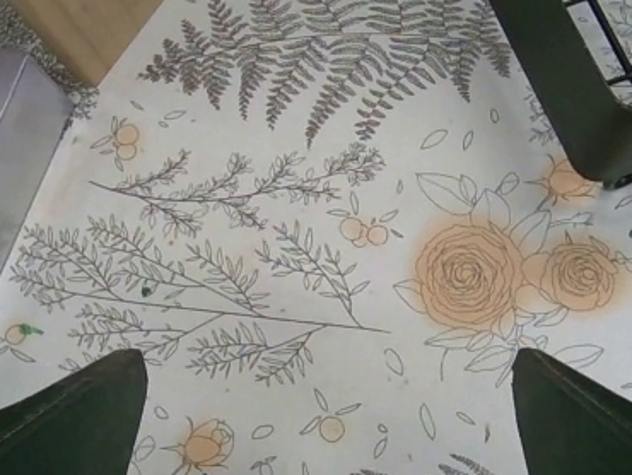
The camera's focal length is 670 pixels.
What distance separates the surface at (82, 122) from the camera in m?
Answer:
0.294
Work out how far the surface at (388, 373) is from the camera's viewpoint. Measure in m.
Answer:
0.245
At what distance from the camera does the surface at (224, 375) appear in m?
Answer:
0.252
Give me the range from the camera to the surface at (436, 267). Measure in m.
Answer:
0.255
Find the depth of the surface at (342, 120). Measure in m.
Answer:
0.279
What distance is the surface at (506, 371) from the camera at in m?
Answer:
0.240
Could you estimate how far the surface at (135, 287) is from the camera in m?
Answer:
0.268
